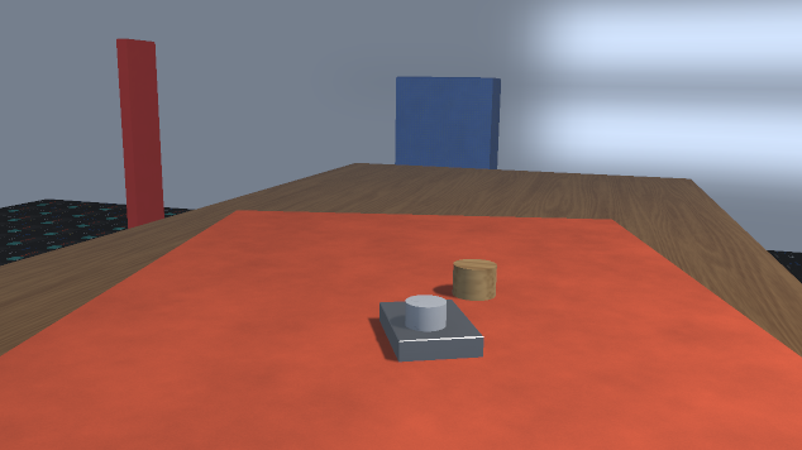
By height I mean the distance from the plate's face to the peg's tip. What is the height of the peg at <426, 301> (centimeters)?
1.4 centimeters
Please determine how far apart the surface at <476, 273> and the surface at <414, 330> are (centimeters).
10.5 centimeters
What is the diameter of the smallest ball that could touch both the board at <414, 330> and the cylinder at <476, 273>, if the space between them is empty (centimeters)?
3.9 centimeters
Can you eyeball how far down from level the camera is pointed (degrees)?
11°
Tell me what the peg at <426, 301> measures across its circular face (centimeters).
2.4 centimeters
